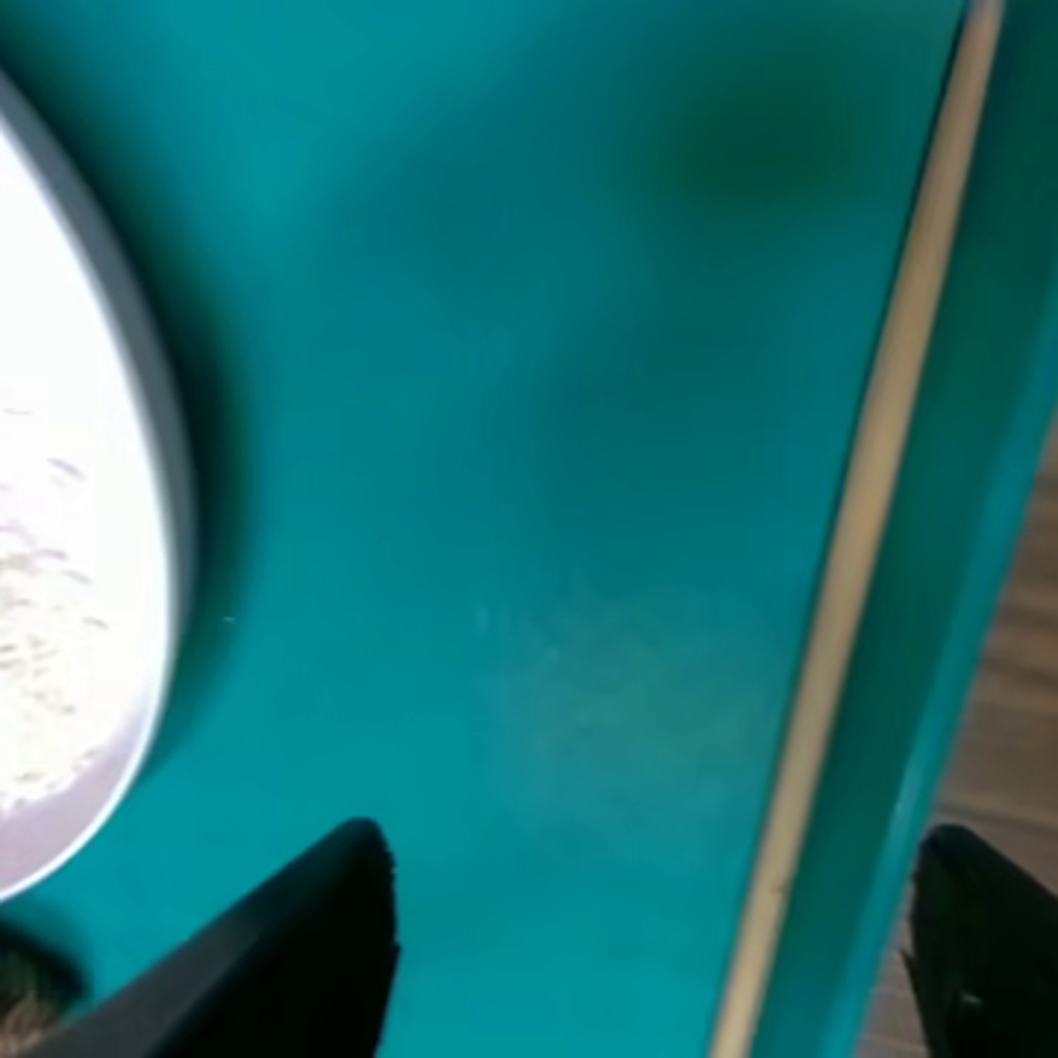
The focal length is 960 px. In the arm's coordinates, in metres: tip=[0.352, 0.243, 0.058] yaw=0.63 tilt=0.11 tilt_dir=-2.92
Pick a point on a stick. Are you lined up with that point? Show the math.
Stick: pixel (856, 553)
Spot straight below the gripper: (692, 596)
Gap right in the picture: about 0.024 m
Gap up in the picture: about 0.008 m
Picture right, in the arm's axes = (cos(yaw), sin(yaw)) = (cos(0.63), sin(0.63)) = (0.808, 0.589)
Picture up, in the arm's axes = (-sin(yaw), cos(yaw)) = (-0.589, 0.808)
Move = gap right * picture right + gap up * picture up = 0.024 * (0.808, 0.589) + 0.008 * (-0.589, 0.808) = (0.015, 0.021) m
New position = tip + move = (0.352, 0.243) + (0.015, 0.021) = (0.367, 0.264) m
Length of the move = sqrt(0.015^2 + 0.021^2) = 0.026 m
Lined up (within 0.02 m)? 0.026 >= 0.02, so no
